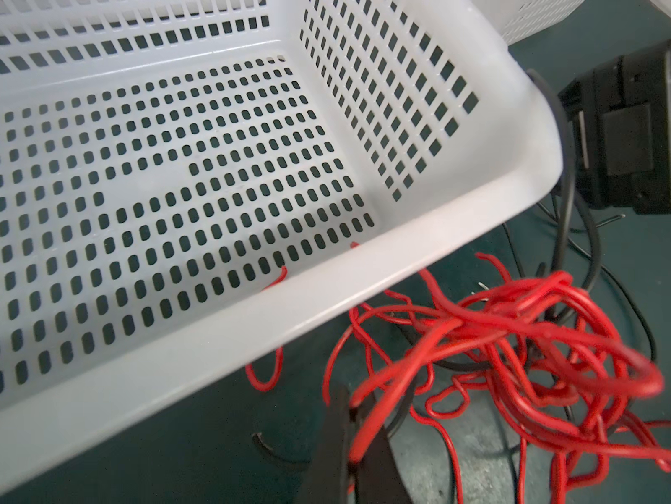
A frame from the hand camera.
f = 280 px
Compute the depth of pixel x=486, y=200 in camera coordinates. Answer in centimetres. Tell me briefly. -> 9.2cm from the camera.
Report the depth value at pixel x=504, y=209. Answer in centimetres. Tell me briefly. -> About 9.2cm from the camera.
How far from pixel x=188, y=145 is pixel x=486, y=200? Answer in centimetres. Tell me briefly. -> Approximately 19.6cm.
